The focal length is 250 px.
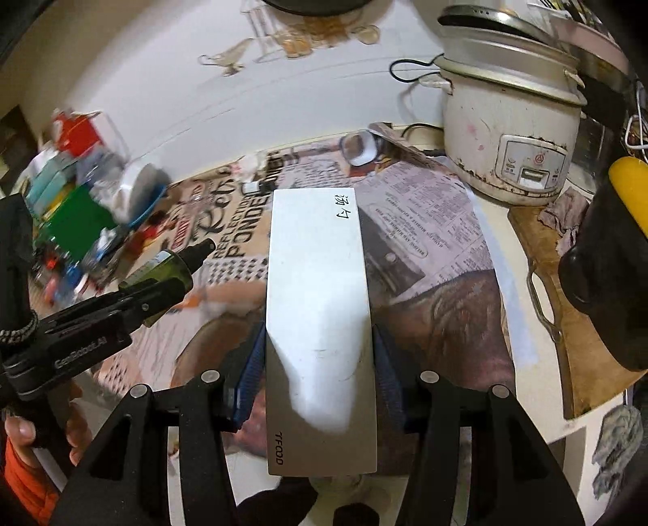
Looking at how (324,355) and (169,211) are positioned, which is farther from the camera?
(169,211)

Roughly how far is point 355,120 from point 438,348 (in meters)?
0.46

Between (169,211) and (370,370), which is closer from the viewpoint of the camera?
(370,370)

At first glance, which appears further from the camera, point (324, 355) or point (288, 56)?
point (288, 56)

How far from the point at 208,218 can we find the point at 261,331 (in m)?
0.45

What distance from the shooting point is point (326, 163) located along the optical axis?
490mm

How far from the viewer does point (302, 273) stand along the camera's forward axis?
0.430 ft

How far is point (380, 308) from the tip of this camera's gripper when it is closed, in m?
0.15

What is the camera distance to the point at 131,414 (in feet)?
0.16

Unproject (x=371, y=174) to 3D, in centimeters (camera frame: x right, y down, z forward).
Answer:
(10.0, -16.9, 42.4)

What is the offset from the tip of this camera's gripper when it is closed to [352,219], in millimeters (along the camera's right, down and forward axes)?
(21, -67, 22)

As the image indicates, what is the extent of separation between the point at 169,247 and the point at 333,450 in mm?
522

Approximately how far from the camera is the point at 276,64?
36.3 cm

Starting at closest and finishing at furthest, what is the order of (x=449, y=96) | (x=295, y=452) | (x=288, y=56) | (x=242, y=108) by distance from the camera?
(x=295, y=452), (x=449, y=96), (x=288, y=56), (x=242, y=108)

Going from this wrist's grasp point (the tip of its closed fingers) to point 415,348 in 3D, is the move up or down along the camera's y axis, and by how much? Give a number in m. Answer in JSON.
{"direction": "down", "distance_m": 0.046}

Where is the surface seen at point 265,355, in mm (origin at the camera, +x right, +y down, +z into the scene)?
(-24, 42, 111)

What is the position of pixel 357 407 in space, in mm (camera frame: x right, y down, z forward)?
(18, 64, 100)

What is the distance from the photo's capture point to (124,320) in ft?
0.33

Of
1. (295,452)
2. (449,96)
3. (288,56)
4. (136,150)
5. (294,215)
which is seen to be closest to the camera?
(295,452)

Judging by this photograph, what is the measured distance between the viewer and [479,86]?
19.0 cm

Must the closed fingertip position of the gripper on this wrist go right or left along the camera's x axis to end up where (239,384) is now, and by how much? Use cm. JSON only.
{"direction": "left", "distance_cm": 2.7}

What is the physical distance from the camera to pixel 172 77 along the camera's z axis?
36.4cm

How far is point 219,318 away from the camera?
0.32 meters

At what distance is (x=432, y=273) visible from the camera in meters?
0.27

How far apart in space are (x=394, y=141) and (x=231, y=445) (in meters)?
0.51

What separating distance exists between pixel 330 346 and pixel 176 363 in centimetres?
29.2

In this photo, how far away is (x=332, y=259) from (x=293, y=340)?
0.05m
